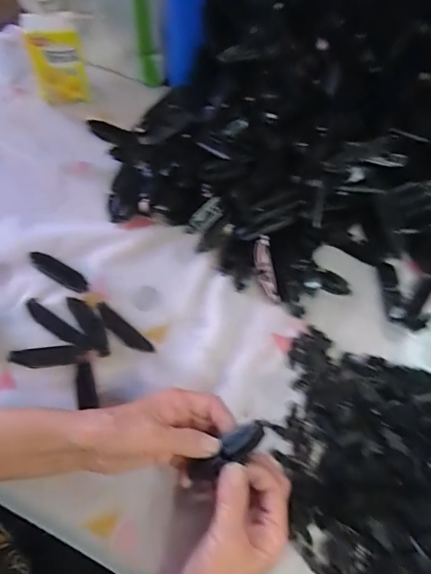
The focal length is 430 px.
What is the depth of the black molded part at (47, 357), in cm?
44.8
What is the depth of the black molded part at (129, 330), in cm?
47.7
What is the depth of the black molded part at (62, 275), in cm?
49.8
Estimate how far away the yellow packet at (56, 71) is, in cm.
60.7
